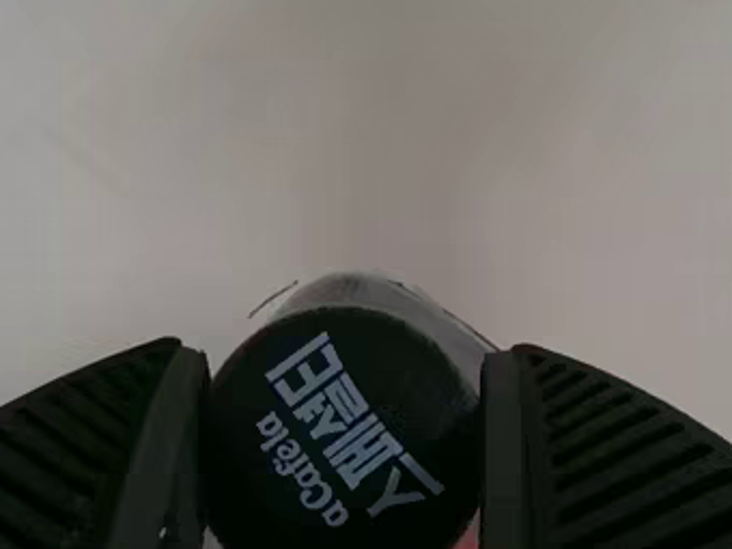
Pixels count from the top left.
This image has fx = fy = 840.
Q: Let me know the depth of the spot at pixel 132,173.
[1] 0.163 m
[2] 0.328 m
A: 2
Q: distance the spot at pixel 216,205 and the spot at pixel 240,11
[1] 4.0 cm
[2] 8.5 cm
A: 2
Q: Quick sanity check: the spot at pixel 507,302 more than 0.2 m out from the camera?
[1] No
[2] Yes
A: 2
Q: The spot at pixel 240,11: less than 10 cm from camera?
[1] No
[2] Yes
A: 1
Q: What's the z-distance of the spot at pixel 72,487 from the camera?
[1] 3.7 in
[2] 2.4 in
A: 1
